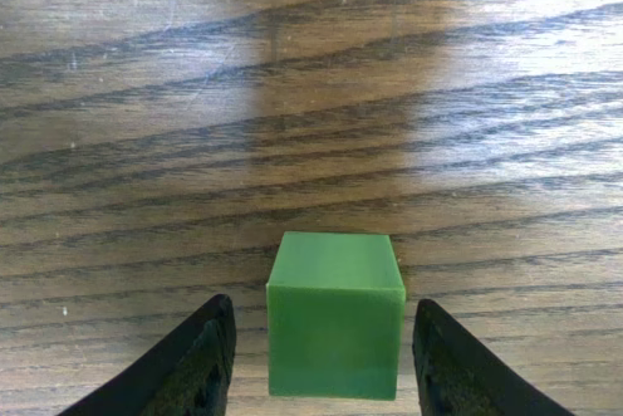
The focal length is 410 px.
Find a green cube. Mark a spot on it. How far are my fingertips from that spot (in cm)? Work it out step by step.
Where the fingertips would meet: at (323, 320), depth ≈ 9.9 cm
Green cube: at (337, 289), depth ≈ 7.8 cm
Forward = object depth − fingertip depth = 7.8 − 9.9 = -2.1 cm
Right of the fingertips ≈ 0.3 cm
Down from the fingertips ≈ -1.2 cm
Straight-line distance = √(forward² + right² + down²) = √((-2.1)² + 0.3² + (-1.2)²) = 2.4 cm
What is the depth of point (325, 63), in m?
0.090
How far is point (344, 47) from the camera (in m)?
0.089
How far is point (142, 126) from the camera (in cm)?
9.5
